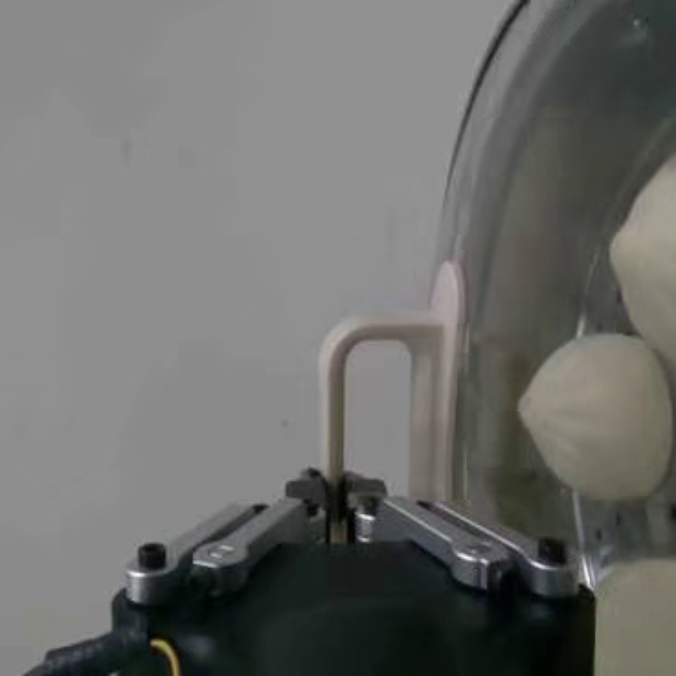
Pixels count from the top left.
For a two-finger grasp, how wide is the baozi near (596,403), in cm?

5.9 cm

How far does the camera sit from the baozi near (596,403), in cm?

25.3 cm

